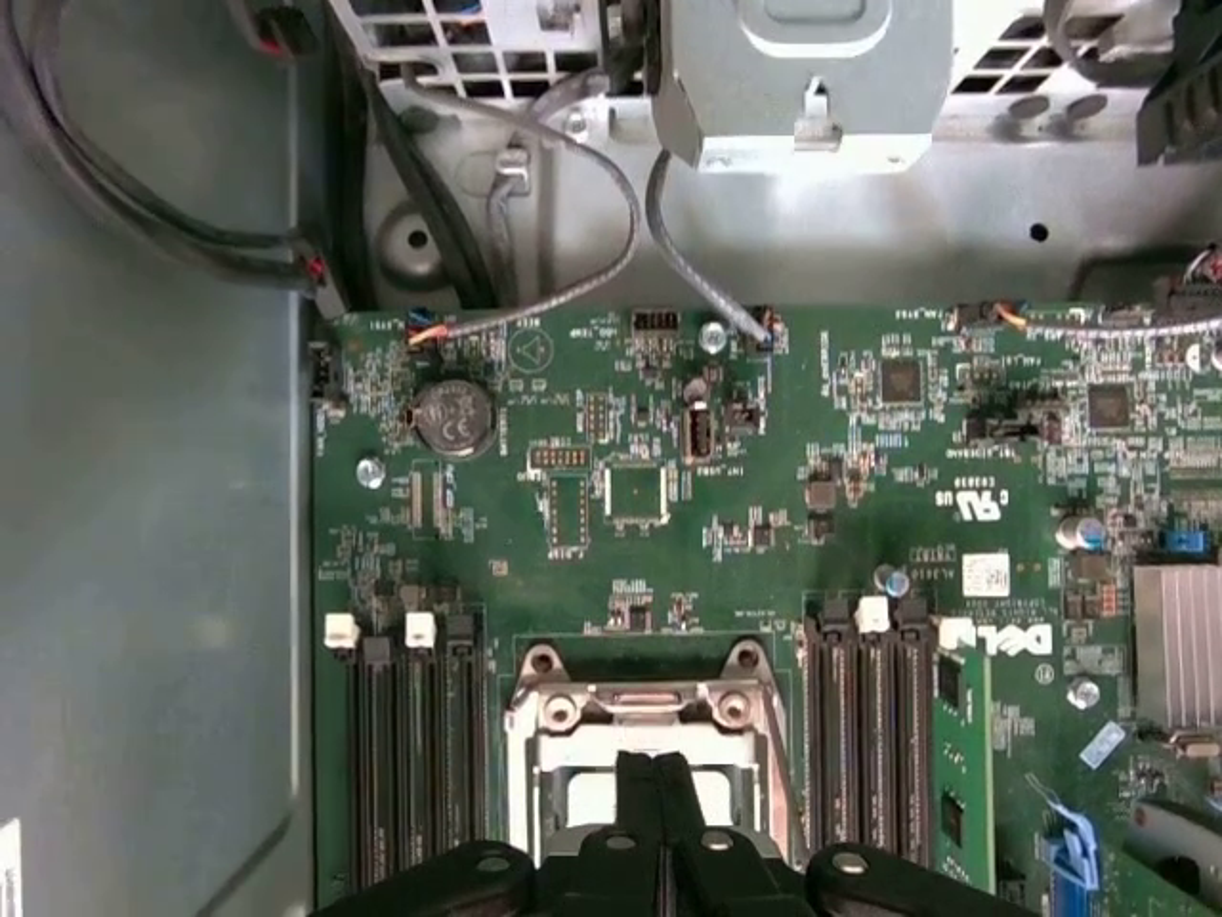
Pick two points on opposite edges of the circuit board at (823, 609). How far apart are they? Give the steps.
Actual span ≈ 22.8 cm
Edges: (314, 609), (1140, 609)
Span in the image = 1140 - 314 = 826 px
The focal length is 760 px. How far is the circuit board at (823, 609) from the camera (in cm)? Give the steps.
Distance from the camera = focal length × actual span / span in the image = 760 × 22.8 / 826 = 21.0 cm
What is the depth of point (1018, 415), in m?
0.208
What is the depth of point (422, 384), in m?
0.208
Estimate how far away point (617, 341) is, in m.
0.208
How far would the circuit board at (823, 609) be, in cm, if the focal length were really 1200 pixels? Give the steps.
Distance from the camera = focal length × actual span / span in the image = 1200 × 22.8 / 826 = 33.1 cm
